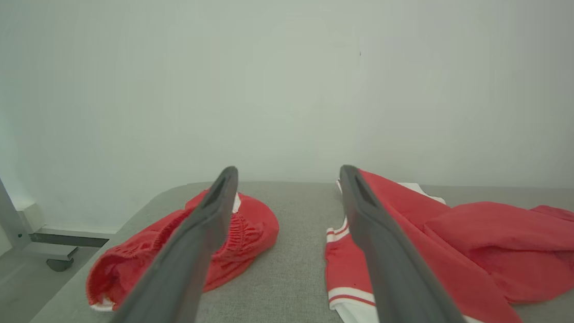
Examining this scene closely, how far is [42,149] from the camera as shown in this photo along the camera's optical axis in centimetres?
68.9

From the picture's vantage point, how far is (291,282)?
0.276 m

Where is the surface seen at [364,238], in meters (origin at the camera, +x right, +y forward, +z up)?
(0.026, 0.085, -0.026)

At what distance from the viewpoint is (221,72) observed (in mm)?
593

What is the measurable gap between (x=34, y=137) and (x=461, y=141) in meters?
1.150

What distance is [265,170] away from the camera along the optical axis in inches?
26.52

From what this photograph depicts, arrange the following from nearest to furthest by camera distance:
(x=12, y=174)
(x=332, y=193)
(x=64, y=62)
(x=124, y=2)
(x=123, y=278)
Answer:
(x=123, y=278), (x=332, y=193), (x=124, y=2), (x=64, y=62), (x=12, y=174)

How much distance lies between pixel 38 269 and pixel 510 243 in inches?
45.07

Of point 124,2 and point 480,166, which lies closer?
point 124,2

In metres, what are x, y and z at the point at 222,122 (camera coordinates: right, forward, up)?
(-0.162, 0.634, 0.099)

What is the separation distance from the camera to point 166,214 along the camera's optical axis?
0.422 m

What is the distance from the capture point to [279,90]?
601 mm

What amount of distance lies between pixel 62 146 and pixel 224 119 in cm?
47.9

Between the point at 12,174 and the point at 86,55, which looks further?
the point at 12,174

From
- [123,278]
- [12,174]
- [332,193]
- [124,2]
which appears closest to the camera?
[123,278]

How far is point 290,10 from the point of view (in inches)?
21.45

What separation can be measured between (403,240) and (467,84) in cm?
66.0

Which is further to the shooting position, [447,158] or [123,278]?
[447,158]

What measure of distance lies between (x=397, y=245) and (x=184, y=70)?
638 mm

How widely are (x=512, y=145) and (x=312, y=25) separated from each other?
578 mm

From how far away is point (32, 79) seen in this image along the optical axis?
0.620 meters

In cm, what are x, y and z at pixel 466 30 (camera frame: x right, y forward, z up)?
(38.9, 53.8, 28.6)

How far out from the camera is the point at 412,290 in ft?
0.205
